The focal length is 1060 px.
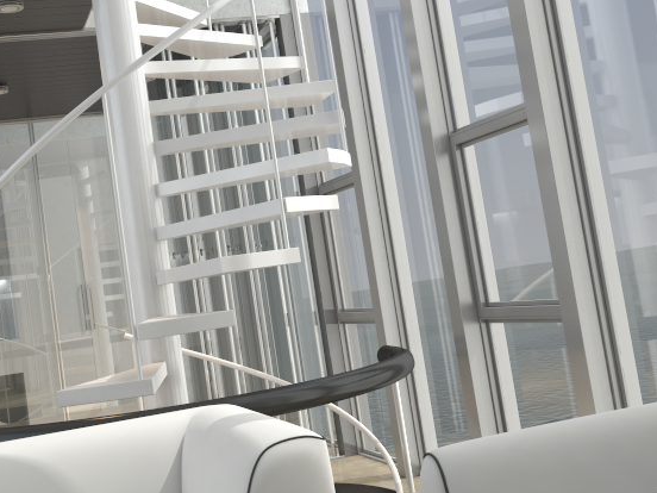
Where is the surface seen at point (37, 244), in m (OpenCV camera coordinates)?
(-2.39, -0.01, 8.55)

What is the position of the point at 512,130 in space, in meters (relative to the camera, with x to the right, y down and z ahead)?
(0.73, -0.47, 4.26)

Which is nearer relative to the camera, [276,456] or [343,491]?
[276,456]

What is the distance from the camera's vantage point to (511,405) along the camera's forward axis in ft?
15.1

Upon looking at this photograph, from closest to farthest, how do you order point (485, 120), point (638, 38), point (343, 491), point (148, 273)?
point (638, 38)
point (485, 120)
point (148, 273)
point (343, 491)

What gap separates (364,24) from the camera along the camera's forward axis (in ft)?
18.1

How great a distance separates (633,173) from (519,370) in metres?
1.21

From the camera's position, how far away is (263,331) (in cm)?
631

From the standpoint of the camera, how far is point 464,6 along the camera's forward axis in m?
4.48

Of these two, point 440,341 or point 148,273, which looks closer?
point 148,273

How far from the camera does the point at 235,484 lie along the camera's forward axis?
2.68 metres

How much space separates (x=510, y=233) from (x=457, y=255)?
13.6 inches

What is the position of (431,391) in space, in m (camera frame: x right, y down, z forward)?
(0.51, 0.71, 5.35)

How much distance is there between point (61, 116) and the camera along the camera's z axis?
340 inches

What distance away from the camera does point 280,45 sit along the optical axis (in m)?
6.50

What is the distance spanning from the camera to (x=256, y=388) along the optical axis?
21.1 feet

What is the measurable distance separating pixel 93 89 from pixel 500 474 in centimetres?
625

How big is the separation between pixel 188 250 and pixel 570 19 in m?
3.06

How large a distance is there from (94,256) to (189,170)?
243 cm

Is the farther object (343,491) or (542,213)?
(343,491)

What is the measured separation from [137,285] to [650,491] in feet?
9.85

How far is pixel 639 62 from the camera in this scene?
136 inches

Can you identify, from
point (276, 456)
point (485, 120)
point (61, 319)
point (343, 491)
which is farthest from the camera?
point (61, 319)
